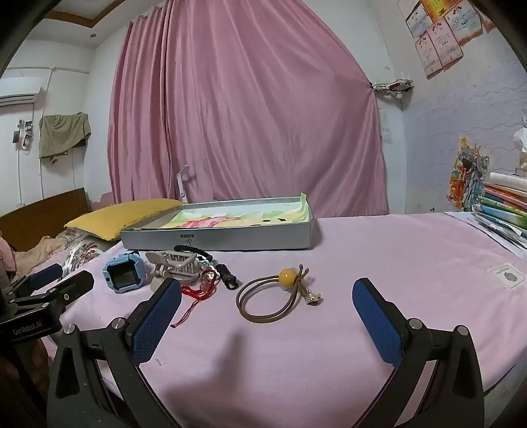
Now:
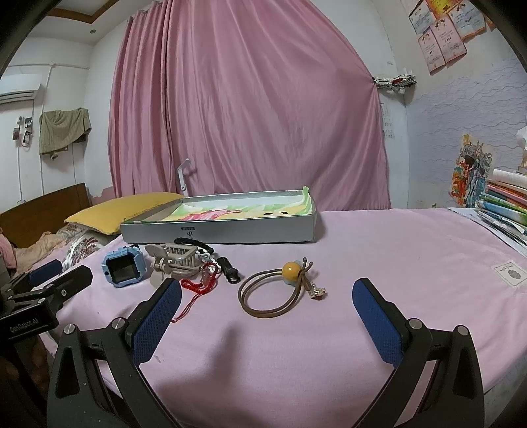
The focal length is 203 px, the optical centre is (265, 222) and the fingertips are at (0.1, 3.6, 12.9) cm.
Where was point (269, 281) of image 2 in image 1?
[266, 288]
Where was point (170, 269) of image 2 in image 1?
[170, 275]
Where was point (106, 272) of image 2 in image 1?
[107, 278]
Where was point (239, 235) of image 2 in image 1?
[238, 243]
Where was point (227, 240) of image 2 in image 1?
[226, 247]
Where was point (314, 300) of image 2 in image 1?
[310, 305]
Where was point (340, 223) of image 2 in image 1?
[337, 230]
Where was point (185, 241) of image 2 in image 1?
[185, 248]
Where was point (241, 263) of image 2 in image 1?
[239, 270]
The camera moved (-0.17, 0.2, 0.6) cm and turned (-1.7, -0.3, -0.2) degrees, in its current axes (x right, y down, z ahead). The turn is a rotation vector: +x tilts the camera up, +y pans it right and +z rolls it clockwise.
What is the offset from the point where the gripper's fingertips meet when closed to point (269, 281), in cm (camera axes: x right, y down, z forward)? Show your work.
Same point in image 1: (266, 288)
Lens distortion: small
Without the rotation = (266, 288) rotated by (1.7, 0.3, 0.2) degrees = (267, 281)
Shift in x = 267 - 269 = -2 px, too small to triangulate
Depth ~ 19.6 cm
Right of the camera ~ 0.4 cm
Down from the camera ~ 6.0 cm
Offset = (right, down, depth) - fingertips = (0.4, 6.0, 19.6) - (0.1, 3.6, 12.9) = (0.3, 2.4, 6.7) cm
Between the fingers? no
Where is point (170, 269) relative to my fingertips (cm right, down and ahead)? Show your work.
Same point in image 1: (170, 275)
Lens distortion: too large to triangulate
Depth ~ 19.6 cm
Right of the camera ~ -10.1 cm
Down from the camera ~ 5.1 cm
Offset = (right, down, depth) - fingertips = (-10.1, 5.1, 19.6) - (0.1, 3.6, 12.9) = (-10.2, 1.5, 6.7) cm
Between the fingers? no
